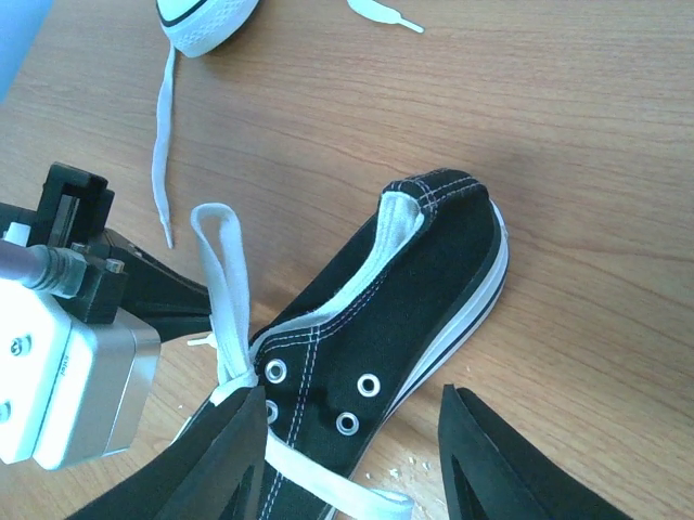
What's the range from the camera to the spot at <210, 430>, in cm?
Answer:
approximately 6.9 cm
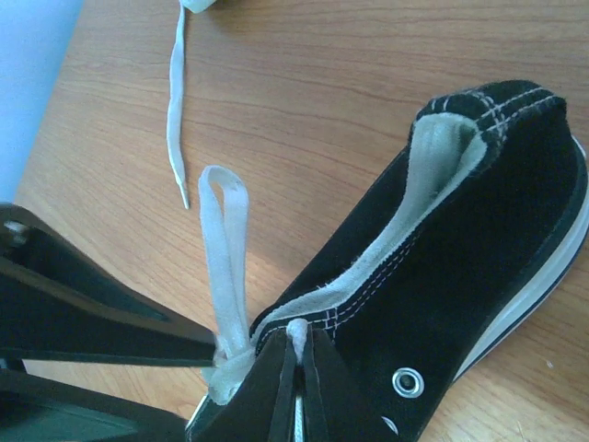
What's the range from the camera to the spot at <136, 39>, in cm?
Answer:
approximately 35.2 cm
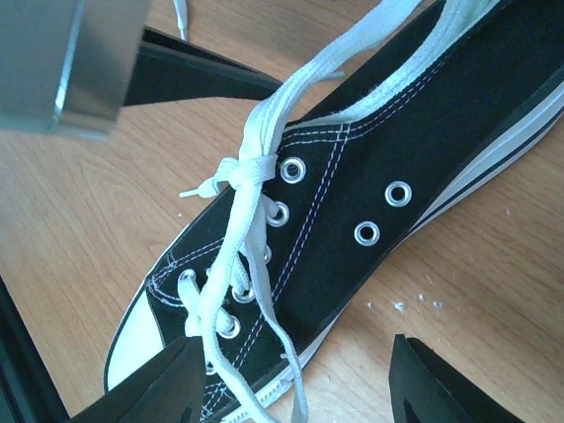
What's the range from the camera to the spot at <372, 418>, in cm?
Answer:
approximately 15.6 cm
